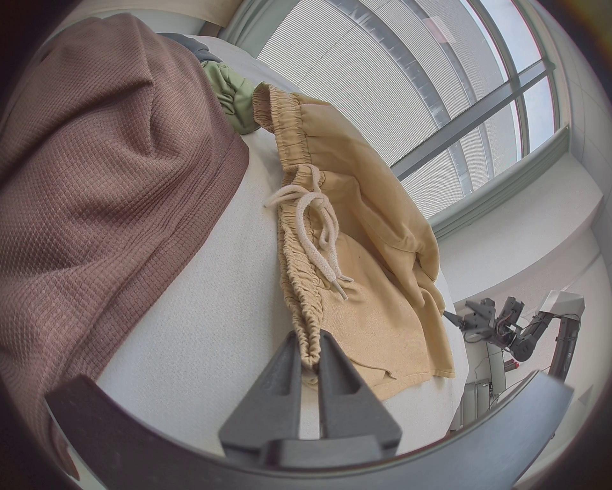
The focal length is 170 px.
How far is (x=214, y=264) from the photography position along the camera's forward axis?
0.09 m

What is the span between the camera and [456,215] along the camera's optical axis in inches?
52.37

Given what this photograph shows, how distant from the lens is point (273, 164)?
0.17 meters

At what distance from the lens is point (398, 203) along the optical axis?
5.52 inches

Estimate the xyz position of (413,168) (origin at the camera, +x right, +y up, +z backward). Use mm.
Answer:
(892, 635, -1139)

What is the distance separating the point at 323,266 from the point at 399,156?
1557mm

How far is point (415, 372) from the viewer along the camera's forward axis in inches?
6.08

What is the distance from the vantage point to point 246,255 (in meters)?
0.11

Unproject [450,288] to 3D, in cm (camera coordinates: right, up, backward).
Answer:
(158.1, -47.5, -140.1)

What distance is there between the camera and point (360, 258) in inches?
6.93

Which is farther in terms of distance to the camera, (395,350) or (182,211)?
(395,350)

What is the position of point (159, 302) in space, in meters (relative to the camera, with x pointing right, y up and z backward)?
(-0.071, -0.028, -0.061)

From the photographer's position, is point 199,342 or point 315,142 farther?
point 315,142

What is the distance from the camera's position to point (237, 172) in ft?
0.42

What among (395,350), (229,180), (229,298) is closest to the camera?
(229,298)

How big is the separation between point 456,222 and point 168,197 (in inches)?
85.77

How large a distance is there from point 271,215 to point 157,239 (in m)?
0.09

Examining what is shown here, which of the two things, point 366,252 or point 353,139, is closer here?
point 353,139

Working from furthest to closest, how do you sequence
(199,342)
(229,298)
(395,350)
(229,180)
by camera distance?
(395,350)
(229,180)
(229,298)
(199,342)

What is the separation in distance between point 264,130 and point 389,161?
4.649 feet

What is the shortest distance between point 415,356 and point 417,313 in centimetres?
7.6

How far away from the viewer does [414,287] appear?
19.3cm

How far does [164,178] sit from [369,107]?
135.2 centimetres
